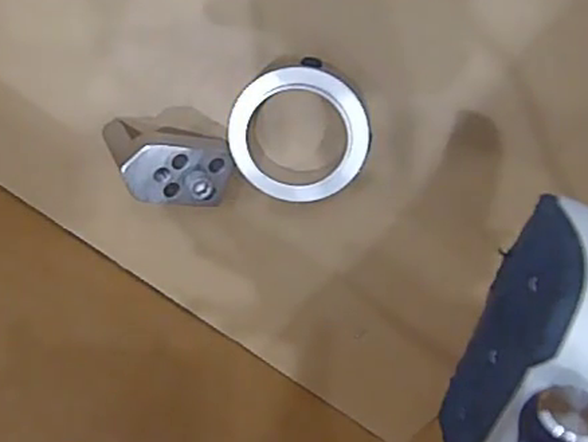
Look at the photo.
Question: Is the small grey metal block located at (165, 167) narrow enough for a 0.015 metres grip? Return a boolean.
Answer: false

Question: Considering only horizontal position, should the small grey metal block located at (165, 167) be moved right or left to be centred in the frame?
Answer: right

